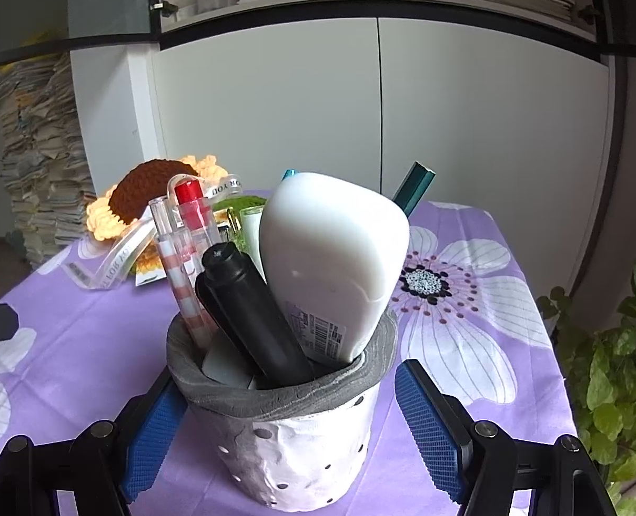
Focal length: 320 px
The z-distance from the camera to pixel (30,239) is 1118 millimetres.
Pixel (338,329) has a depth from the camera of 73 millimetres.
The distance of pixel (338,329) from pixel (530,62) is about 692 millimetres.
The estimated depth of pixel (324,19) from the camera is 519 millimetres.
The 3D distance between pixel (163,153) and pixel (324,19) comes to 500 millimetres.
